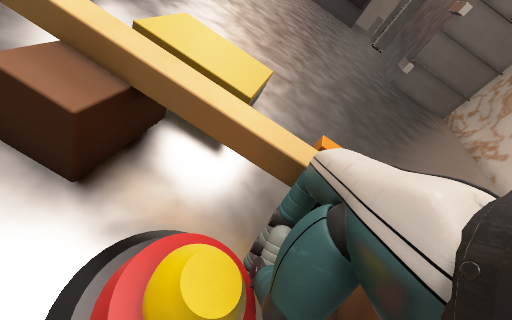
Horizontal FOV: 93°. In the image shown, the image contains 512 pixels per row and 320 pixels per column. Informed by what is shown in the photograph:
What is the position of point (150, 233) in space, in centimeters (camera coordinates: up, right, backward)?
(-5.1, -7.4, -17.0)

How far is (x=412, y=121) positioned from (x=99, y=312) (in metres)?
1.04

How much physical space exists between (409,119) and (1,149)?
1.05 m

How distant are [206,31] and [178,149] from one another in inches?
8.04

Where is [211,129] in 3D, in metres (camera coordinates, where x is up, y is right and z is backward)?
(0.022, -0.032, -0.178)

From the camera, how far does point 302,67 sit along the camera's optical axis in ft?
2.22

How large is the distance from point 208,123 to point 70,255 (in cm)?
12.1

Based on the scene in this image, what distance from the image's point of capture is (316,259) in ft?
0.27

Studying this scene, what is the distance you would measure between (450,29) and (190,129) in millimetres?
1352

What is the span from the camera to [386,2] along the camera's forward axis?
3266mm

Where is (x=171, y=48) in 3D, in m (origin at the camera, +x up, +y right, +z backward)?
(0.129, -0.097, -0.282)

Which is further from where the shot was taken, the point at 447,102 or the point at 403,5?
the point at 403,5

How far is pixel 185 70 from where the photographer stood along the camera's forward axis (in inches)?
7.07

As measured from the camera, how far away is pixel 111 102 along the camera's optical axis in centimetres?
16.6

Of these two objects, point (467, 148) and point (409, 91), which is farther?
point (409, 91)

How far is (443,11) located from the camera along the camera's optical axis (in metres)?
1.18

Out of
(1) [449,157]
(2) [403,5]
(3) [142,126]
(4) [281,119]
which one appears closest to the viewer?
(3) [142,126]

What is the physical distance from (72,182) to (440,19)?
1569 mm

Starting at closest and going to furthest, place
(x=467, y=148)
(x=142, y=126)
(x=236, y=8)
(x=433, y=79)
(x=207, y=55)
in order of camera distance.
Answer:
(x=142, y=126)
(x=207, y=55)
(x=236, y=8)
(x=467, y=148)
(x=433, y=79)

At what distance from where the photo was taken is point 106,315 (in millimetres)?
106

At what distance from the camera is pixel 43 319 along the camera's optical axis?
130 millimetres

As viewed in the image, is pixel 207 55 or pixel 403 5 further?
pixel 403 5

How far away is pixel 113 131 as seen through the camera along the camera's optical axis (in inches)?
7.53
